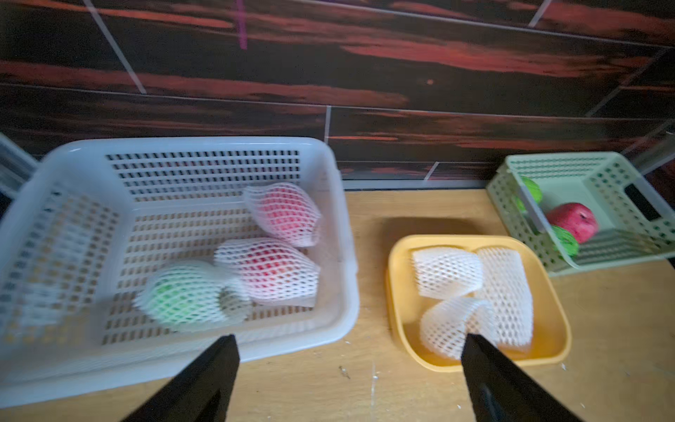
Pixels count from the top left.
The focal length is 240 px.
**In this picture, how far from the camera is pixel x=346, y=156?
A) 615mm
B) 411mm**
B

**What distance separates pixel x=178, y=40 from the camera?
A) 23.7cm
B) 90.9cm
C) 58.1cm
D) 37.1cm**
A

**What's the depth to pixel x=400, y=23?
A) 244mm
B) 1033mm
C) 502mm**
A

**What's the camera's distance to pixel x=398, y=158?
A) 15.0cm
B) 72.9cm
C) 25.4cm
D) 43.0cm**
D

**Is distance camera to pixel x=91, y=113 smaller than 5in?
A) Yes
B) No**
B

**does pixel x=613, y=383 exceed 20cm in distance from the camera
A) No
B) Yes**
B

